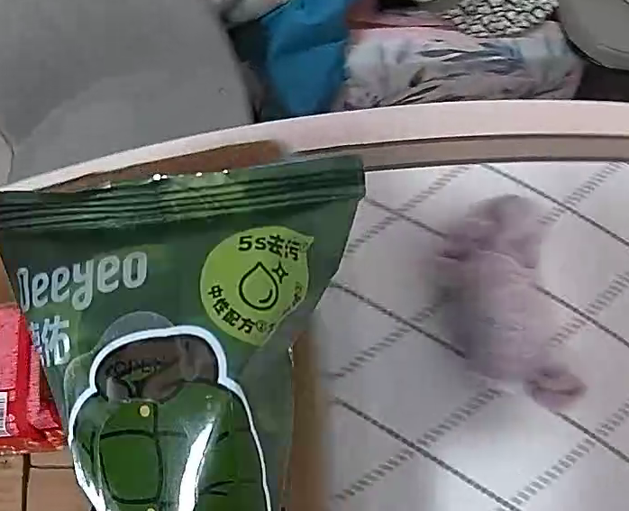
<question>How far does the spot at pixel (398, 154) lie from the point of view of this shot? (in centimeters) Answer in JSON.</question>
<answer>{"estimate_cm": 34.9}</answer>
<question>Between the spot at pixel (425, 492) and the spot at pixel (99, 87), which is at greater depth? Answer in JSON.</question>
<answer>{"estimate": "spot at pixel (99, 87)"}</answer>
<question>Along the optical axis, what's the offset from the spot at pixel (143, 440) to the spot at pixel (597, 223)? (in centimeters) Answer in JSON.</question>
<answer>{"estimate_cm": 23.0}</answer>
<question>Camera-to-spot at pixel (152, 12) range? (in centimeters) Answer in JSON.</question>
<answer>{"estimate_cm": 66.8}</answer>
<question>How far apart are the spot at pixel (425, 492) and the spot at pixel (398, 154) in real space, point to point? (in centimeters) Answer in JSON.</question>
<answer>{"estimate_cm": 20.1}</answer>
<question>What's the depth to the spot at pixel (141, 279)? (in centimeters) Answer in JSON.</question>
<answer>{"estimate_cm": 8.9}</answer>
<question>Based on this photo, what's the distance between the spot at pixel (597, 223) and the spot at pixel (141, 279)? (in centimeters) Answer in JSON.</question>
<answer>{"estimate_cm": 30.7}</answer>
